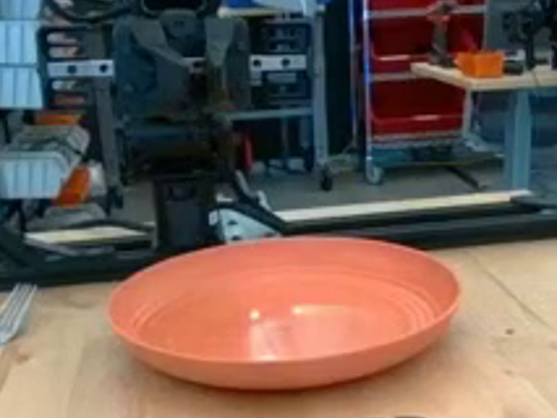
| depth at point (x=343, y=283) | 24.5 inches |
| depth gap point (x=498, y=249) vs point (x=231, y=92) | 5.9 inches |
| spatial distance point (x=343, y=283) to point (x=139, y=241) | 8.5 inches |
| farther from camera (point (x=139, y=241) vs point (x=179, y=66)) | point (x=139, y=241) |
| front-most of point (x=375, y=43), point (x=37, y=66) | point (x=37, y=66) |
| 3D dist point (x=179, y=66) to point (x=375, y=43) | 143.0 inches |
